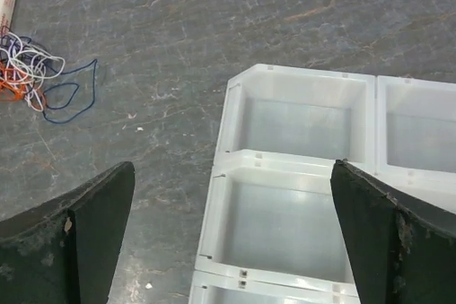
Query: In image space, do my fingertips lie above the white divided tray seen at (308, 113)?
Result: No.
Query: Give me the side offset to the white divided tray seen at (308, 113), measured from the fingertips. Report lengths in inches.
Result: Best guess: 4.1 in right.
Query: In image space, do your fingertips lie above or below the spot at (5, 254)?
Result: In the image, the fingertips are above the spot at (5, 254).
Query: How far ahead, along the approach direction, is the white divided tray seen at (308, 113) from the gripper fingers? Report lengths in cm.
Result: Something like 23.8 cm.
